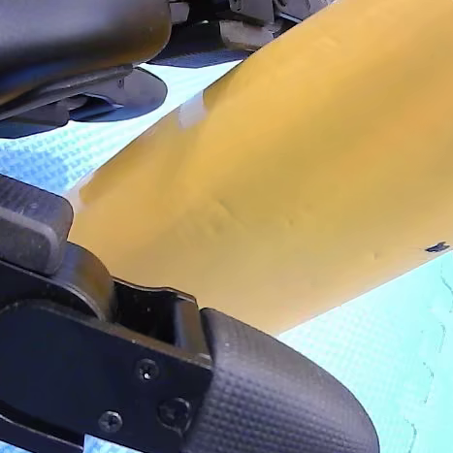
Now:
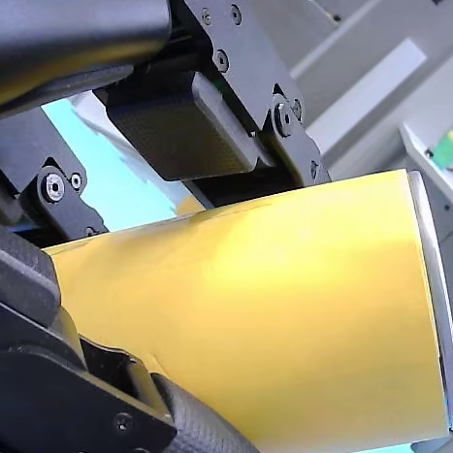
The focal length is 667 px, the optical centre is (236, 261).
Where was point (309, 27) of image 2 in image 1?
out of view
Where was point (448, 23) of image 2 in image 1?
out of view
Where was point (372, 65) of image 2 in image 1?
out of view
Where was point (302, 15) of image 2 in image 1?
out of view
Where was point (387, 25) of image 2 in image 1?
out of view
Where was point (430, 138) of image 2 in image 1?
out of view
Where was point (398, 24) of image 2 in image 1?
out of view
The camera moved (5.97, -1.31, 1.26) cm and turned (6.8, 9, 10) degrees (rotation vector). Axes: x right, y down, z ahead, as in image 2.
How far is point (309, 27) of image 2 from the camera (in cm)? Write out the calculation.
Match in image 1: out of view, so can't triangulate
Depth by eye ≈ 228.2 cm
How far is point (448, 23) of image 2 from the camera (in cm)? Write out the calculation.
Match in image 1: out of view, so can't triangulate
Depth by eye ≈ 214.1 cm
